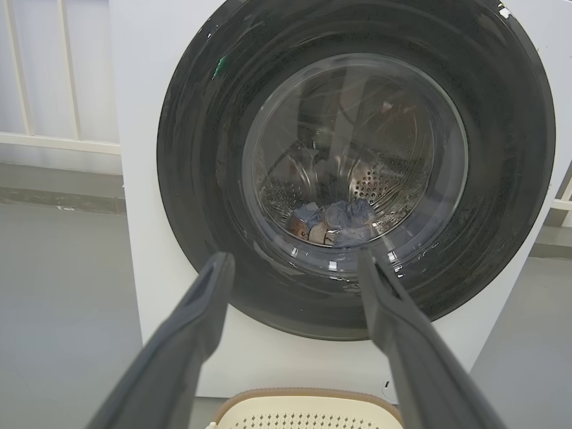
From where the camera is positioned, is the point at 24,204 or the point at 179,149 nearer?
the point at 179,149

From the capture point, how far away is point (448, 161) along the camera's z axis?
1.278ft

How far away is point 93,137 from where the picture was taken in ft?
3.496

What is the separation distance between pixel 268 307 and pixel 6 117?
115.9 centimetres

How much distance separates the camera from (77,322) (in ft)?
2.416

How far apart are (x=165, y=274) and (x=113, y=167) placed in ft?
2.949

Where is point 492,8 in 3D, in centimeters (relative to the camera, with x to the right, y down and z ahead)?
(20.1, -20.1, 28.1)

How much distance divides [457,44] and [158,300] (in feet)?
1.659

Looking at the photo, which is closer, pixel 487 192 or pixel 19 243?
pixel 487 192

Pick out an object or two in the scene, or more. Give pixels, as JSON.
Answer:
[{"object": "clothes", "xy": [337, 218]}]

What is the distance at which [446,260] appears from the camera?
0.410 m

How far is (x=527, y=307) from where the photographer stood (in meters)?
0.887

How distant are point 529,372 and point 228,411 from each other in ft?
2.231

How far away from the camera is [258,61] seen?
1.049 feet

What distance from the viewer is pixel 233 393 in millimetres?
573

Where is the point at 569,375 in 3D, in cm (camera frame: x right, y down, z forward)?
(65.2, 37.3, 67.7)

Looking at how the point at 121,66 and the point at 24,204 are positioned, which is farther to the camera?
the point at 24,204

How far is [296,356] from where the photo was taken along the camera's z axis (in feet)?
1.731
